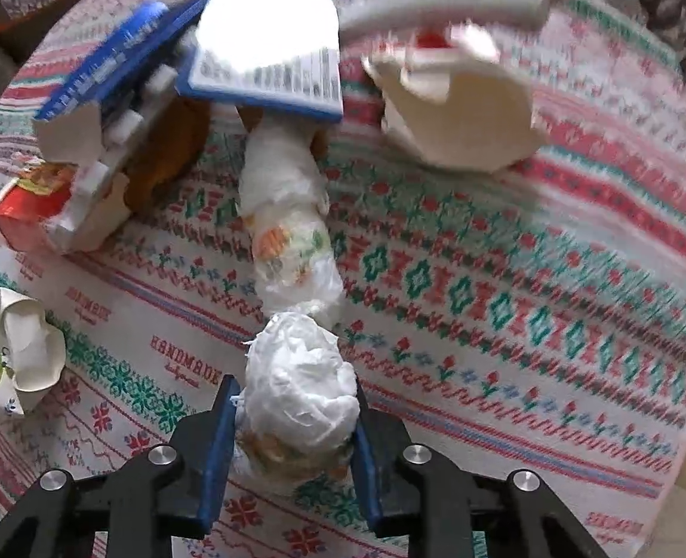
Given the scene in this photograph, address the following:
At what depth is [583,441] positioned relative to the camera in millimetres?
117

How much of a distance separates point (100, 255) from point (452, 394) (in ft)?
0.597

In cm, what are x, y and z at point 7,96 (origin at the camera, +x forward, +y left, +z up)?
(23.0, 34.4, 20.5)

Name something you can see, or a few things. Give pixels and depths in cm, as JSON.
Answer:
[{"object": "crushed white cup", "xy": [460, 109], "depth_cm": 11.5}, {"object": "red carton", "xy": [36, 199], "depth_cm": 13.2}, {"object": "crumpled printed paper cup", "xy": [6, 348], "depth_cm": 13.3}, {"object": "blue box", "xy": [121, 57], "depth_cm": 11.9}, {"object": "crumpled white tissue wad", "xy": [298, 384], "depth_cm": 8.7}, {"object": "rolled white wrapper", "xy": [292, 241], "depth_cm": 11.7}]

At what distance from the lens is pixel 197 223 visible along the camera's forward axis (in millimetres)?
159

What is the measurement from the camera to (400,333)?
0.138 meters

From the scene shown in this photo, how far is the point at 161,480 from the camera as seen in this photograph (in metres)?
0.061

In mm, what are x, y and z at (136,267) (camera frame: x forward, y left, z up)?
(159, 100, 7)

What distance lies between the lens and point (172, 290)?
0.154 m

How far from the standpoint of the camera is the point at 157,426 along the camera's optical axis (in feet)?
0.461

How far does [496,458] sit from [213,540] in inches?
4.92

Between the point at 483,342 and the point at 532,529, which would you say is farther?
the point at 483,342

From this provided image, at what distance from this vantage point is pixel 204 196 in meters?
0.162

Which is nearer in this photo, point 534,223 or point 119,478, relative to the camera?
point 119,478

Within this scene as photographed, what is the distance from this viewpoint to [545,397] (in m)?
0.124

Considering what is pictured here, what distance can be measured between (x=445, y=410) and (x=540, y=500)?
71mm

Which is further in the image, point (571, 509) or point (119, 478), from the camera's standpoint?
point (571, 509)

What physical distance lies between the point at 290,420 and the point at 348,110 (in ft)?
0.456
